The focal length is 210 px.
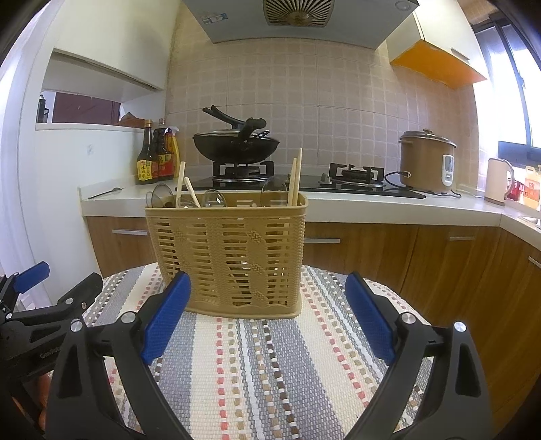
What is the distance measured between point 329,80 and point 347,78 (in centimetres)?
9.7

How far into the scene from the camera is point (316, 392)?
14.0 cm

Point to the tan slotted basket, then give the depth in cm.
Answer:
(230, 254), 21.5 cm

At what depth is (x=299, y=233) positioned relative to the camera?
20.5 centimetres

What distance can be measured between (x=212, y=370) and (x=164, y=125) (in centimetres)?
95.9

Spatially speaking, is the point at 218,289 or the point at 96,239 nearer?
the point at 218,289

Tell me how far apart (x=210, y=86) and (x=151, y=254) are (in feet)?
2.833

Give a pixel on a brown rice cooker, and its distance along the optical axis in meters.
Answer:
(428, 162), 0.608 meters

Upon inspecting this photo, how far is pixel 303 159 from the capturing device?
0.964 metres

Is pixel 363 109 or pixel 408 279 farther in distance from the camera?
pixel 363 109

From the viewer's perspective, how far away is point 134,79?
0.620 metres

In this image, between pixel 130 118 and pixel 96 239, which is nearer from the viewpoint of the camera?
pixel 96 239

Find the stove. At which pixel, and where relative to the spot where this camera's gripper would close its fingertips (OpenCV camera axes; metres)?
(243, 173), offset (-0.087, -0.196, 0.557)

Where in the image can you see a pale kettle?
(499, 183)

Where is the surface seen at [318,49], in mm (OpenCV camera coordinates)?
(253, -879, 781)

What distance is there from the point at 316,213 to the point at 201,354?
13.33 inches

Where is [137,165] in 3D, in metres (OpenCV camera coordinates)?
(-0.538, -0.226, 0.705)

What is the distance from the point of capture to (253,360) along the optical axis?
0.181 metres

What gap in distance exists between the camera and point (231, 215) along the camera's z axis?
19.9 cm

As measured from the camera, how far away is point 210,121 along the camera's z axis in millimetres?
934

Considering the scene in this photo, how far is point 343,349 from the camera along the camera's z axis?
0.187 metres
